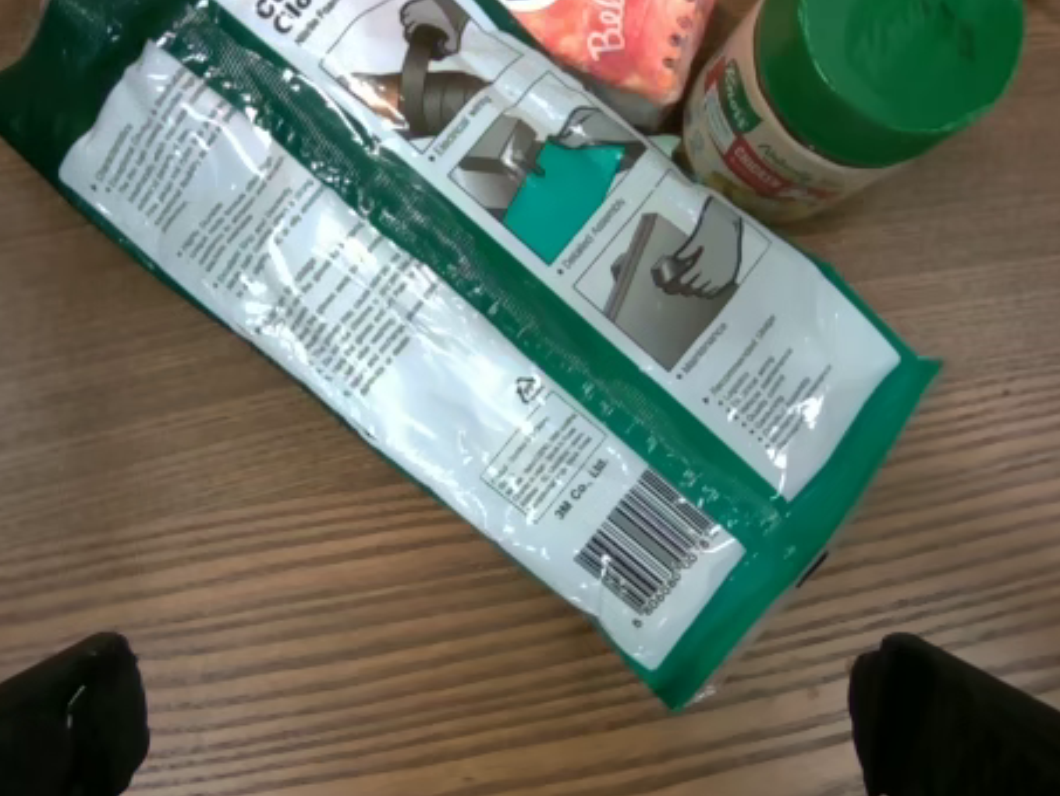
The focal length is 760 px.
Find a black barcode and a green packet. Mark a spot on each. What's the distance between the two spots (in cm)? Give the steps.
Black barcode: pixel (644, 544), depth ≈ 23.1 cm
Green packet: pixel (635, 382), depth ≈ 22.5 cm
Gap across the image ≈ 4.9 cm
Depth gap = 23.1 − 22.5 = 0.6 cm
Total distance = √(gap across the image² + depth gap²) = √(4.9² + 0.6²) = 4.9 cm
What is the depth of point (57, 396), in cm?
24.1
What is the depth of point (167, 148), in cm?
21.8
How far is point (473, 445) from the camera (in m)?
0.225
